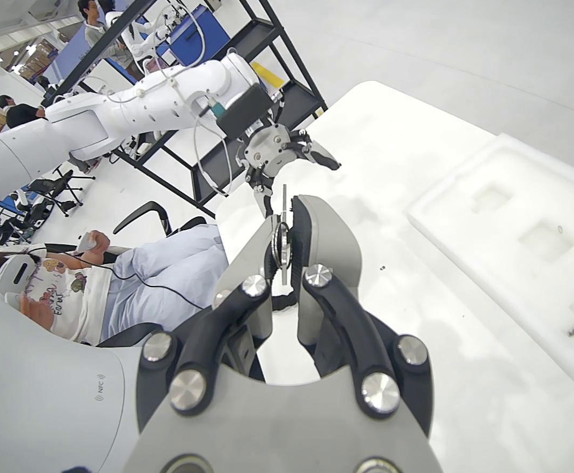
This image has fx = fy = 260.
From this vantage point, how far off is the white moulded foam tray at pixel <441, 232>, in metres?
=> 0.385
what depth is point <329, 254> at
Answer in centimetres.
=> 9.9
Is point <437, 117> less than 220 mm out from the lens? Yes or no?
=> no
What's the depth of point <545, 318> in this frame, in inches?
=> 11.2
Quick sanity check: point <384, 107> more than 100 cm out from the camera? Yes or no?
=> no
